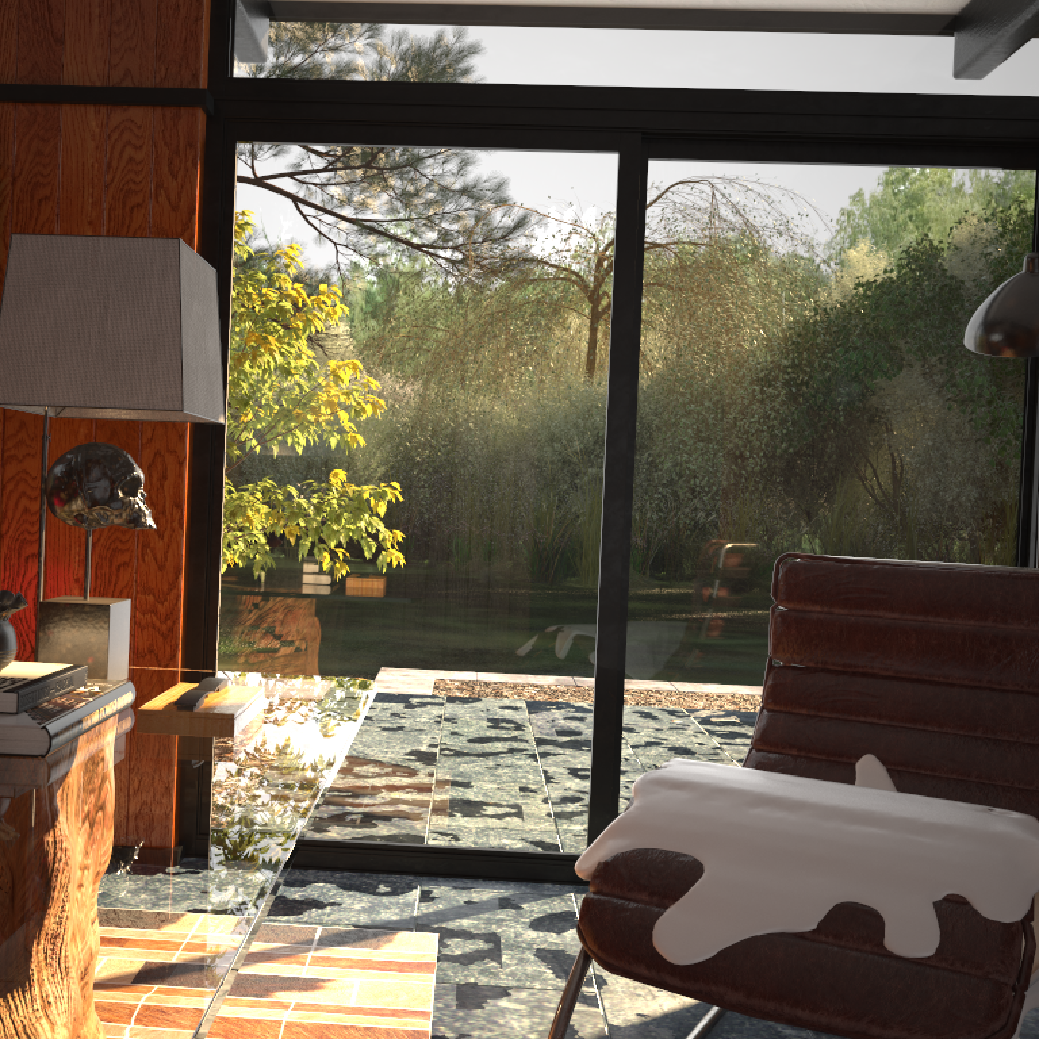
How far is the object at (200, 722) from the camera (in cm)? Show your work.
Edge pixels: (138, 708), (259, 712)
Actual size ≈ 17.7 cm
Apparent size = √((259 − 138)² + (712 − 708)²) = 121 px
Focal length ≈ 1200 px
Depth = focal length × actual size ÷ apparent size = 1200 × 17.7 ÷ 121 = 175.5 cm
